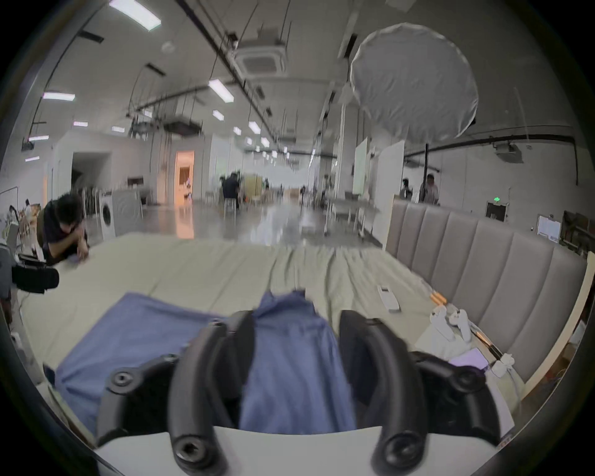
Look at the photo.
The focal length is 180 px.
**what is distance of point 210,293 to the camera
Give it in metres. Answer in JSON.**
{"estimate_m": 0.522}

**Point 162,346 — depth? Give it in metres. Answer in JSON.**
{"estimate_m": 0.274}

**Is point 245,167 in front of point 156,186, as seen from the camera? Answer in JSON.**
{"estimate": false}

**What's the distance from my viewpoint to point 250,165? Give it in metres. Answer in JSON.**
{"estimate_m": 7.196}

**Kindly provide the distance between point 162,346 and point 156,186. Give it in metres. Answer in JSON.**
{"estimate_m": 7.859}

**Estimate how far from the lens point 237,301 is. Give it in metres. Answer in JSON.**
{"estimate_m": 0.503}

